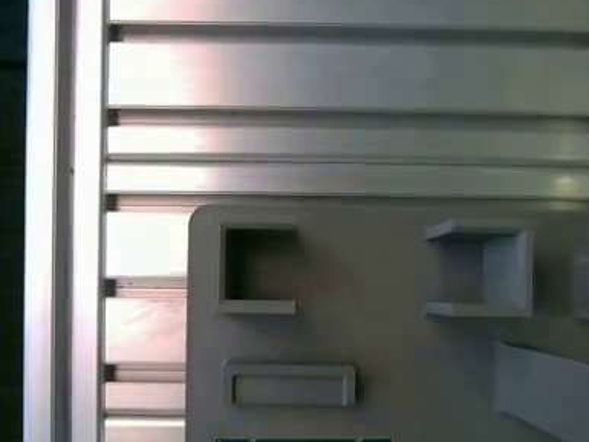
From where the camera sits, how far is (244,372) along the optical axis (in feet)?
0.855

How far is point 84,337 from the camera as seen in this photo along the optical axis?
27.5 centimetres

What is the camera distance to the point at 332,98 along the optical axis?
292 millimetres

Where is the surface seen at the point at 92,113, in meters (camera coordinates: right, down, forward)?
(-0.094, -0.050, 0.285)

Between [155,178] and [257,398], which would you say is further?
[155,178]

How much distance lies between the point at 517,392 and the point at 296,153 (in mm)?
145

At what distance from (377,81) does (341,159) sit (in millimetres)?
40

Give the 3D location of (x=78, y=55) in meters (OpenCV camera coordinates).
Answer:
(-0.101, -0.077, 0.288)

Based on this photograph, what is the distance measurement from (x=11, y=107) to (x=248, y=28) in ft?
3.173

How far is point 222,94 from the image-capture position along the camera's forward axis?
290 mm

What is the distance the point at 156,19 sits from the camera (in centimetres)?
29.2

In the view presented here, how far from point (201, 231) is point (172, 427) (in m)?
0.092

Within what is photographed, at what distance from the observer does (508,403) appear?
266 mm

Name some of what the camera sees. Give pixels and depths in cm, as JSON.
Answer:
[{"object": "grey fixture", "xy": [421, 351], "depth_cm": 27.5}]

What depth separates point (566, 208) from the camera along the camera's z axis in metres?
0.293

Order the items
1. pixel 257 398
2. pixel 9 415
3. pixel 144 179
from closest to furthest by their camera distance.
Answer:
pixel 257 398 < pixel 144 179 < pixel 9 415

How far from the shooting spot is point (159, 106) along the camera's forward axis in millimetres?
287

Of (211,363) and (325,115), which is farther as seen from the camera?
(325,115)
